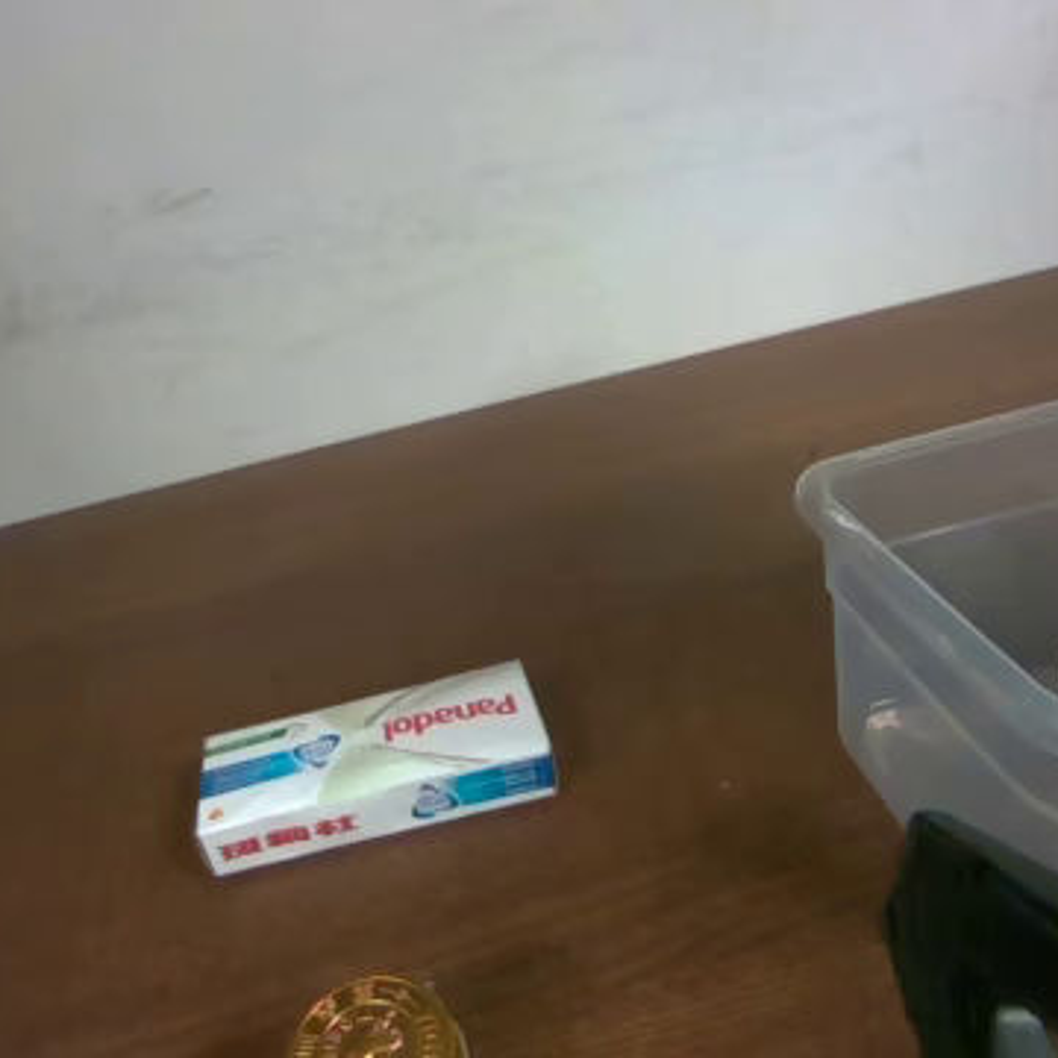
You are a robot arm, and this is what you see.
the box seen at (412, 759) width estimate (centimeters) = 4.7
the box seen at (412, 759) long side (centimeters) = 12.2
